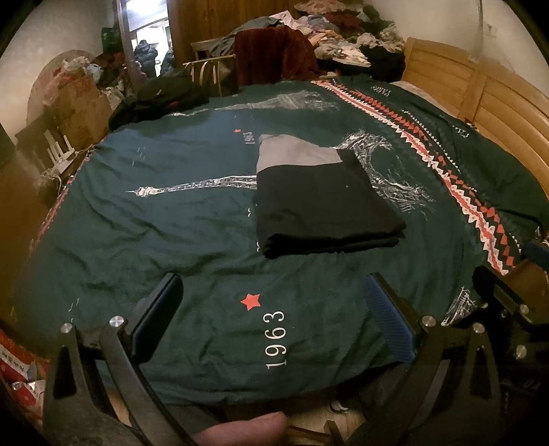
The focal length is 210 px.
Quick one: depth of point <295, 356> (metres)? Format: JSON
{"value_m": 0.248}

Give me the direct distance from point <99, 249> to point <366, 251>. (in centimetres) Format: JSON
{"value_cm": 54.3}

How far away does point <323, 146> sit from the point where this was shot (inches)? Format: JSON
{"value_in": 23.1}

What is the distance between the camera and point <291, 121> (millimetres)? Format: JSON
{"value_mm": 720}

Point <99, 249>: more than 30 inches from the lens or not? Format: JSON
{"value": false}

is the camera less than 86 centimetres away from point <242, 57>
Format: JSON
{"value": false}

